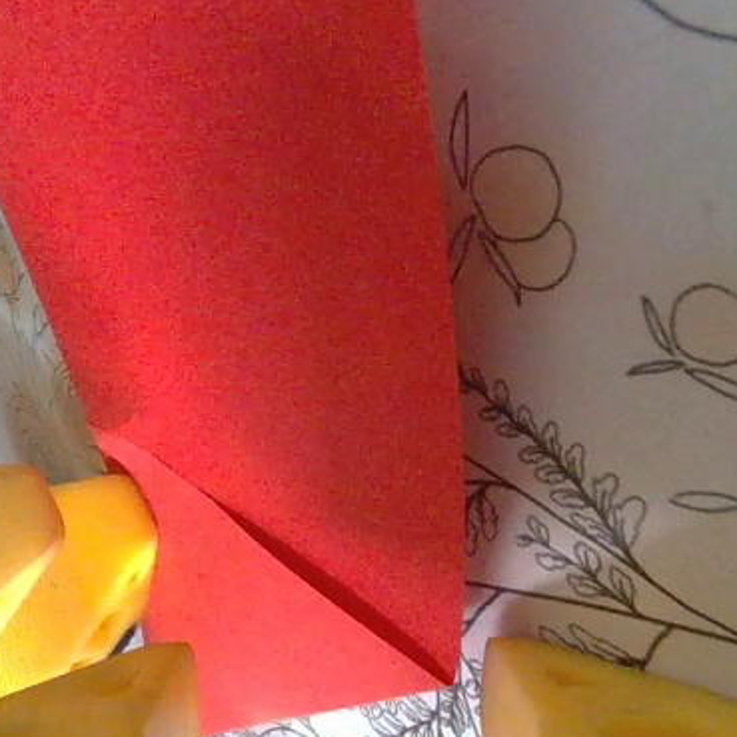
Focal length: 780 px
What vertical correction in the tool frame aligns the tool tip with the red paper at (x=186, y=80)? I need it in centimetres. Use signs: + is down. -6.5
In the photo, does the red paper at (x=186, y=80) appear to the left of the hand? yes
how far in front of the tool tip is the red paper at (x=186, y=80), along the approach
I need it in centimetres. 2.8
